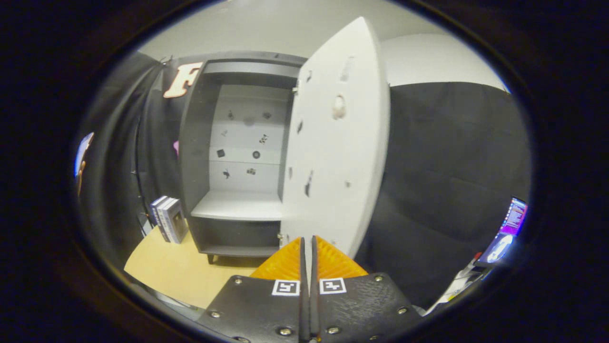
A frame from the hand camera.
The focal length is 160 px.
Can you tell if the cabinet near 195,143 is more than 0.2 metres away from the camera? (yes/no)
yes
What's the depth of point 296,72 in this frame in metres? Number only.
0.400
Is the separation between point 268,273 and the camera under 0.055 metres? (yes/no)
no
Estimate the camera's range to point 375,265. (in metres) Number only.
0.937
